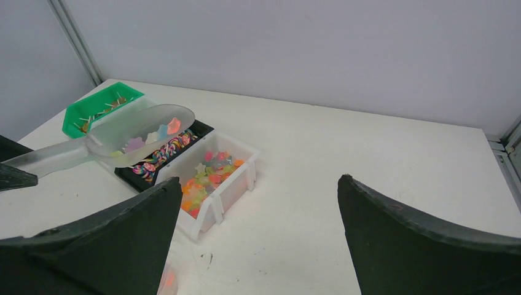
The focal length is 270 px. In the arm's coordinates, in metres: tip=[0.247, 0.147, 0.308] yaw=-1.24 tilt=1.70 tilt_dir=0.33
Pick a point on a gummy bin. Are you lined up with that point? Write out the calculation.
Gummy bin: at (215, 142)
Going straight down, the gripper lands: below the picture
Gap right in the picture ≈ -0.104 m
Gap up in the picture ≈ 0.311 m
Picture right, in the arm's axes = (cos(yaw), sin(yaw)) = (cos(-1.24), sin(-1.24)) = (0.325, -0.946)
Picture up, in the arm's axes = (-sin(yaw), cos(yaw)) = (0.946, 0.325)
Move = gap right * picture right + gap up * picture up = -0.104 * (0.325, -0.946) + 0.311 * (0.946, 0.325) = (0.260, 0.199) m
New position = tip + move = (0.247, 0.147) + (0.260, 0.199) = (0.507, 0.346) m
Distance to move = sqrt(0.260^2 + 0.199^2) = 0.327 m
Lined up (within 0.02 m)? 0.327 >= 0.02, so no
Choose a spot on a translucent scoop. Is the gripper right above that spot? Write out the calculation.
Translucent scoop: at (118, 144)
Going straight down, the gripper lands: below the picture
Gap right in the picture ≈ -0.152 m
Gap up in the picture ≈ 0.110 m
Picture right, in the arm's axes = (cos(yaw), sin(yaw)) = (cos(-1.24), sin(-1.24)) = (0.325, -0.946)
Picture up, in the arm's axes = (-sin(yaw), cos(yaw)) = (0.946, 0.325)
Move = gap right * picture right + gap up * picture up = -0.152 * (0.325, -0.946) + 0.110 * (0.946, 0.325) = (0.055, 0.180) m
New position = tip + move = (0.247, 0.147) + (0.055, 0.180) = (0.302, 0.327) m
Distance to move = sqrt(0.055^2 + 0.180^2) = 0.188 m
Lined up (within 0.02 m)? 0.188 >= 0.02, so no
